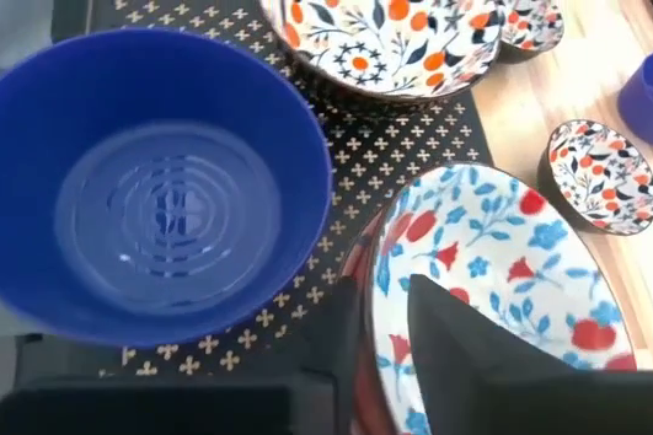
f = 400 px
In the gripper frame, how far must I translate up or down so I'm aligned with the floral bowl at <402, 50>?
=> 6.9 centimetres up
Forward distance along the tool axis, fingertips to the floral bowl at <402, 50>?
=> About 16.0 centimetres
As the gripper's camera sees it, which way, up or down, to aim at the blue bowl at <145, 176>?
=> Up
